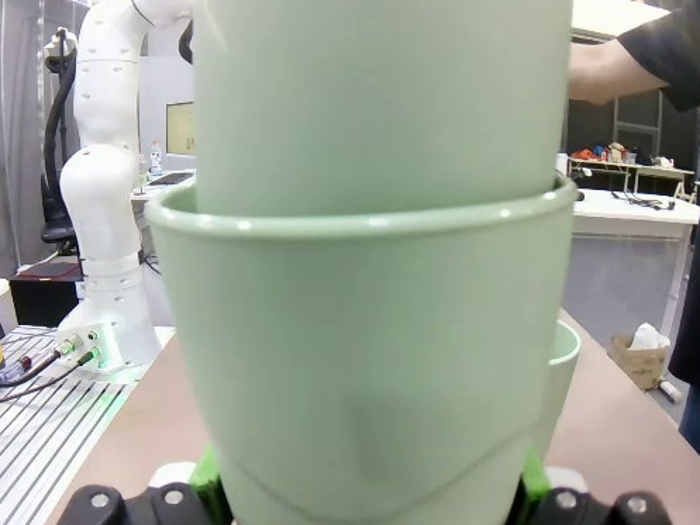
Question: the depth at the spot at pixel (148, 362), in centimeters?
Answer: It's 87.0 centimeters away.

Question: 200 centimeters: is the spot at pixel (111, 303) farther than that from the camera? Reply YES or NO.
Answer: NO

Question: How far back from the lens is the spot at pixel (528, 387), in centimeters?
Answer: It's about 8.3 centimeters away.

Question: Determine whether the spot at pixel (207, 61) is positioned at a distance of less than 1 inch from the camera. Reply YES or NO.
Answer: NO

